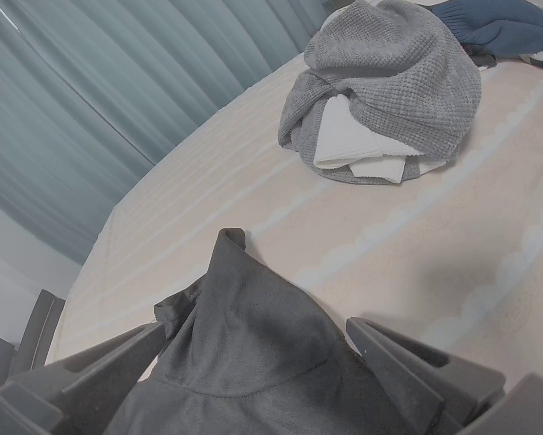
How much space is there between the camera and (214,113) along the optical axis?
1128 mm

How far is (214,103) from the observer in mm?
1087

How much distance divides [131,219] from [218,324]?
1.923 feet

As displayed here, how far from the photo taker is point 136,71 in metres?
0.841

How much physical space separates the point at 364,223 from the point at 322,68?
165 mm

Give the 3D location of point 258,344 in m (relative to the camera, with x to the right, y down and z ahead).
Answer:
(-0.007, 0.081, 0.114)

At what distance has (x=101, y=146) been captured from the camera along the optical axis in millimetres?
1029

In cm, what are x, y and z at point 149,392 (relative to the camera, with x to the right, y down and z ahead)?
(-10.9, 16.1, 12.4)

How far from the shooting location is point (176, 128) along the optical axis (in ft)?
3.665

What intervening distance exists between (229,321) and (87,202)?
184.1cm

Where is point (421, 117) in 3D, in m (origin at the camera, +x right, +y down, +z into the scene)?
(0.098, -0.064, 0.105)

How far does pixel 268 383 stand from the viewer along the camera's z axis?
9.5cm

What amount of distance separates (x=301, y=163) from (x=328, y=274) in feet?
0.473

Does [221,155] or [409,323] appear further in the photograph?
[221,155]

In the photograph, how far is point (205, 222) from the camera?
27.0 cm

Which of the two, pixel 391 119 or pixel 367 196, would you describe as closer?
pixel 391 119

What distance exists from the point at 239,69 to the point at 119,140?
2.933 ft

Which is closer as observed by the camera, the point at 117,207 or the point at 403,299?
the point at 403,299

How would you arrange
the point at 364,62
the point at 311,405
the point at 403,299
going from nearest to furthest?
the point at 311,405 < the point at 403,299 < the point at 364,62

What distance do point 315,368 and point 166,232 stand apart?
0.322 meters

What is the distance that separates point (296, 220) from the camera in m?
0.183

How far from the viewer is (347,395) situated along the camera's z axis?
0.073m

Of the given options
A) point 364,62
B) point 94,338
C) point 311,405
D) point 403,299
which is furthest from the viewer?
point 94,338
